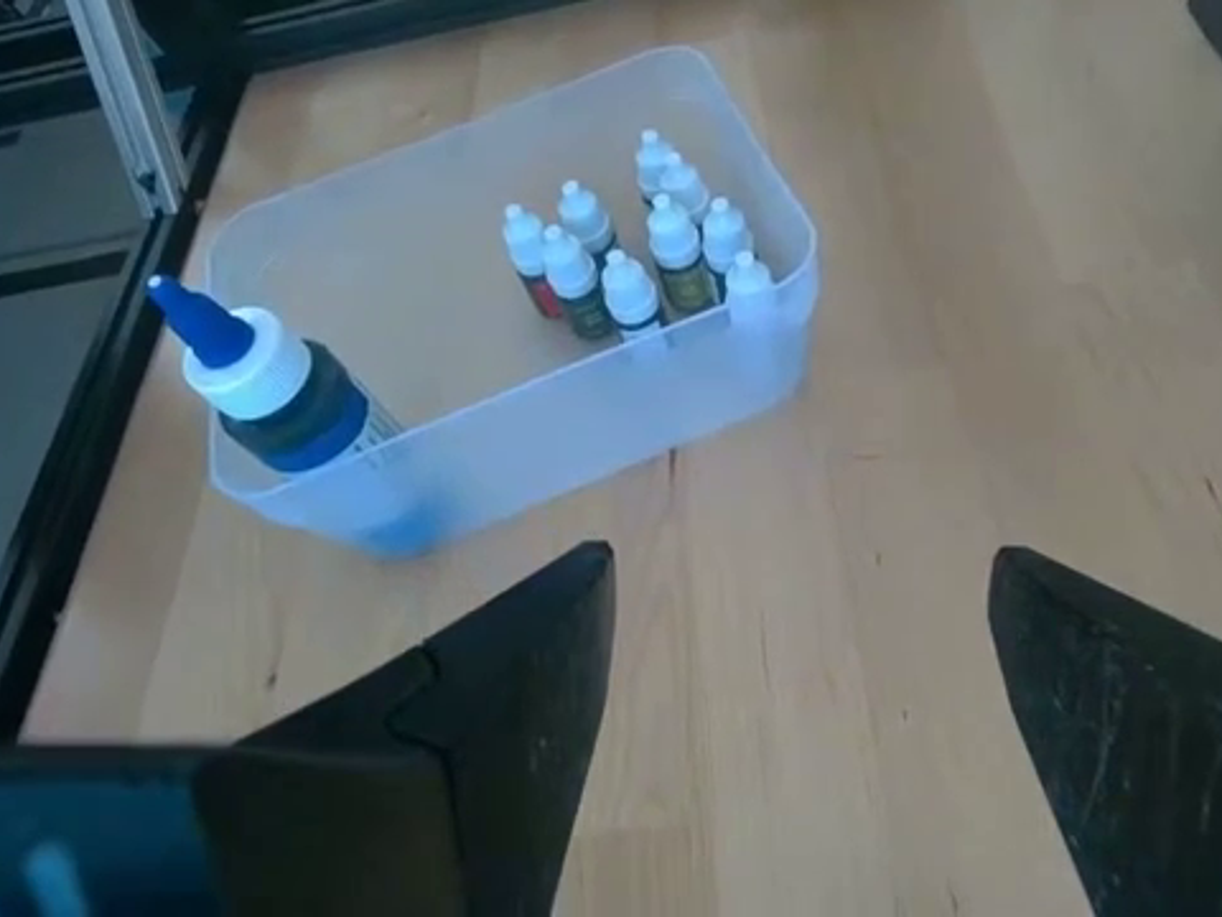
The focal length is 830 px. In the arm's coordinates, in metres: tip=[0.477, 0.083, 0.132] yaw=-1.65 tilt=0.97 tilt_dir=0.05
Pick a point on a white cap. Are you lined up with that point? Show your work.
White cap: pixel (568, 266)
Going straight down, the gripper lands at: (863, 804)
Offset right in the picture ≈ -0.085 m
Offset up in the picture ≈ 0.172 m
Picture right, in the arm's axes = (cos(yaw), sin(yaw)) = (cos(-1.65), sin(-1.65)) = (-0.079, -0.997)
Picture up, in the arm's axes = (-sin(yaw), cos(yaw)) = (0.997, -0.079)
Move = offset right * picture right + offset up * picture up = -0.085 * (-0.079, -0.997) + 0.172 * (0.997, -0.079) = (0.178, 0.071) m
Target = tip + move = (0.477, 0.083) + (0.178, 0.071) = (0.655, 0.154) m
Length of the move = sqrt(0.178^2 + 0.071^2) = 0.192 m
Lined up (within 0.02 m)? 0.192 >= 0.02, so no
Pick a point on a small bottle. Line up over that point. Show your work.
Small bottle: pixel (523, 227)
Going straight down, the gripper lands at: (863, 804)
Offset right in the picture ≈ -0.101 m
Offset up in the picture ≈ 0.188 m
Picture right, in the arm's axes = (cos(yaw), sin(yaw)) = (cos(-1.65), sin(-1.65)) = (-0.079, -0.997)
Picture up, in the arm's axes = (-sin(yaw), cos(yaw)) = (0.997, -0.079)
Move = offset right * picture right + offset up * picture up = -0.101 * (-0.079, -0.997) + 0.188 * (0.997, -0.079) = (0.195, 0.086) m
Target = tip + move = (0.477, 0.083) + (0.195, 0.086) = (0.672, 0.169) m
Length of the move = sqrt(0.195^2 + 0.086^2) = 0.213 m
Lined up before moving (within 0.02 m)? 0.213 >= 0.02, so no
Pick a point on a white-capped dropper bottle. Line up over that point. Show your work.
White-capped dropper bottle: pixel (726, 238)
Going straight down, the gripper lands at: (863, 804)
Offset right in the picture ≈ -0.028 m
Offset up in the picture ≈ 0.171 m
Picture right, in the arm's axes = (cos(yaw), sin(yaw)) = (cos(-1.65), sin(-1.65)) = (-0.079, -0.997)
Picture up, in the arm's axes = (-sin(yaw), cos(yaw)) = (0.997, -0.079)
Move = offset right * picture right + offset up * picture up = -0.028 * (-0.079, -0.997) + 0.171 * (0.997, -0.079) = (0.173, 0.014) m
Target = tip + move = (0.477, 0.083) + (0.173, 0.014) = (0.650, 0.097) m
Length of the move = sqrt(0.173^2 + 0.014^2) = 0.174 m
Lined up before moving (within 0.02 m)? 0.174 >= 0.02, so no
